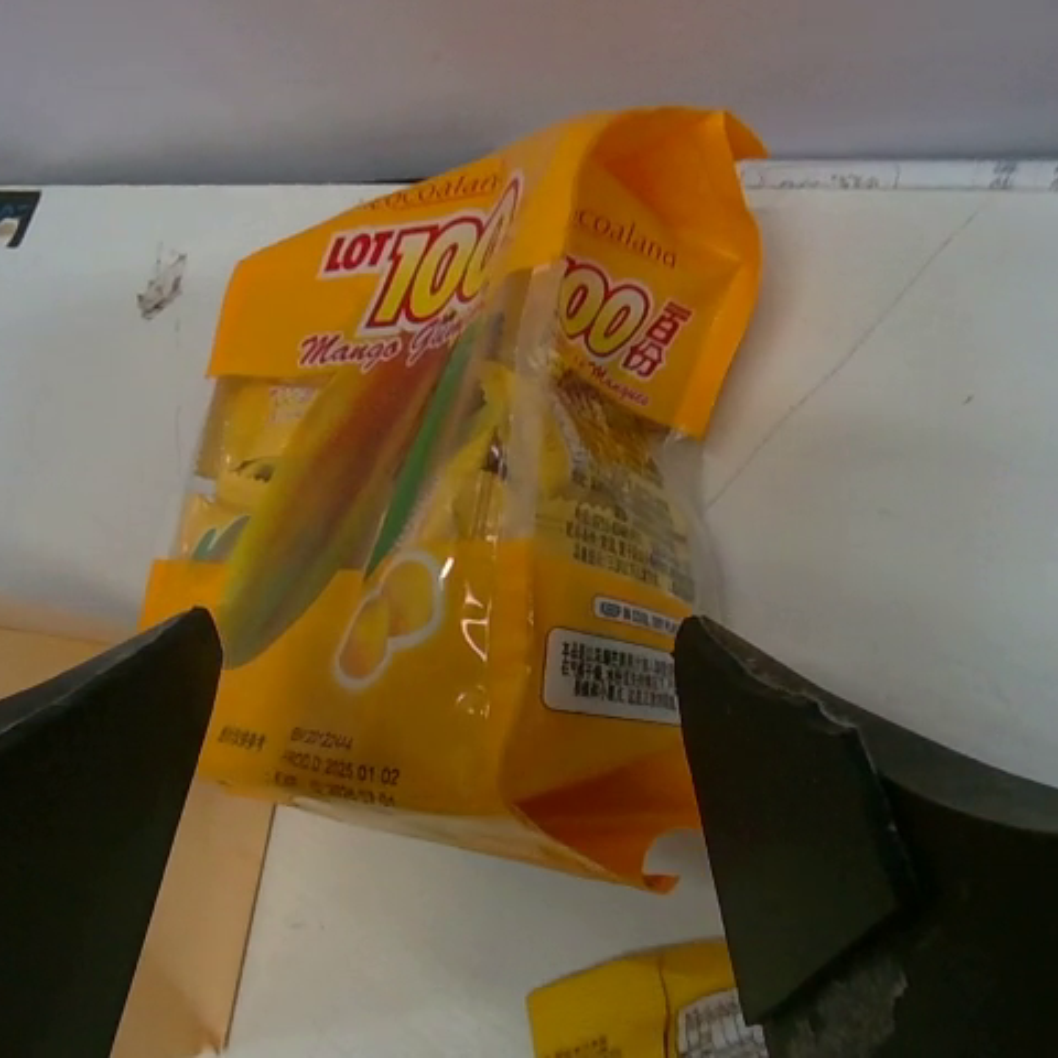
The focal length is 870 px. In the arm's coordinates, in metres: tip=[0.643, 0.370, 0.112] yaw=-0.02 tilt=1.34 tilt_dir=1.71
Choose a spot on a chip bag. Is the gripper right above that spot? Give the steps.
Chip bag: pixel (439, 549)
Spot straight below the gripper: (444, 638)
Error right in the image ≈ 0.004 m
Error up in the image ≈ 0.013 m
Image right, in the arm's axes = (cos(yaw), sin(yaw)) = (cos(-0.02), sin(-0.02)) = (1.000, -0.020)
Image up, in the arm's axes = (-sin(yaw), cos(yaw)) = (0.020, 1.000)
Move = error right · image right + error up · image up = 0.004 · (1.000, -0.020) + 0.013 · (0.020, 1.000) = (0.004, 0.013) m
Goal = tip + move = (0.643, 0.370) + (0.004, 0.013) = (0.647, 0.383) m
Distance to move = √(0.004² + 0.013²) = 0.014 m
Lined up (within 0.02 m)? 0.014 < 0.02, so yes
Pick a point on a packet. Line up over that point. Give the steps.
Packet: pixel (653, 1003)
Spot straight below the gripper: (444, 638)
Error right in the image ≈ 0.008 m
Error up in the image ≈ -0.061 m
Image right, in the arm's axes = (cos(yaw), sin(yaw)) = (cos(-0.02), sin(-0.02)) = (1.000, -0.020)
Image up, in the arm's axes = (-sin(yaw), cos(yaw)) = (0.020, 1.000)
Move = error right · image right + error up · image up = 0.008 · (1.000, -0.020) + (-0.061) · (0.020, 1.000) = (0.007, -0.061) m
Goal = tip + move = (0.643, 0.370) + (0.007, -0.061) = (0.650, 0.309) m
Distance to move = √(0.007² + (-0.061)²) = 0.061 m
Lined up already (within 0.02 m)? 0.061 ≥ 0.02, so no
